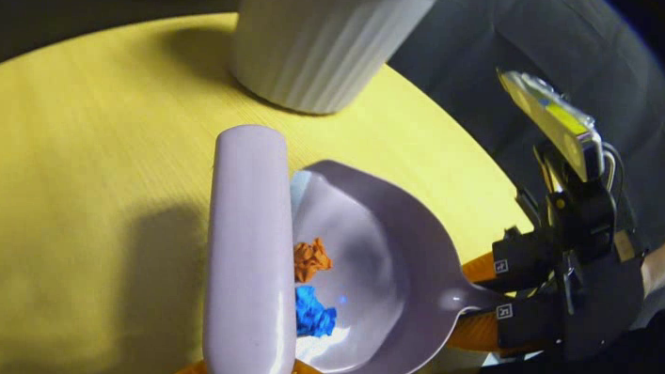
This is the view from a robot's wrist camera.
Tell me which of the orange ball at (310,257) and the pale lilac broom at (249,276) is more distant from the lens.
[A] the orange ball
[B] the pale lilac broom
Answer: A
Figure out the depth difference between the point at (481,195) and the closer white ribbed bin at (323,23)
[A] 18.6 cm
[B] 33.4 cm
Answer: A
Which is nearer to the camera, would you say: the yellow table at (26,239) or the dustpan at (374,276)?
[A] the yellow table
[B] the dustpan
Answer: A
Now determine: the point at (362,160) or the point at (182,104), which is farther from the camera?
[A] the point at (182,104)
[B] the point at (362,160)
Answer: B
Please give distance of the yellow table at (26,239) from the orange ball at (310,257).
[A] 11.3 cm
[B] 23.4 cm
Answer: B
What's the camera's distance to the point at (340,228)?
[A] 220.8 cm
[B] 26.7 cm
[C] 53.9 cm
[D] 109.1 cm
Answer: B
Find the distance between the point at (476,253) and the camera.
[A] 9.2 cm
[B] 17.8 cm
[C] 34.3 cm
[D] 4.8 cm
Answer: C
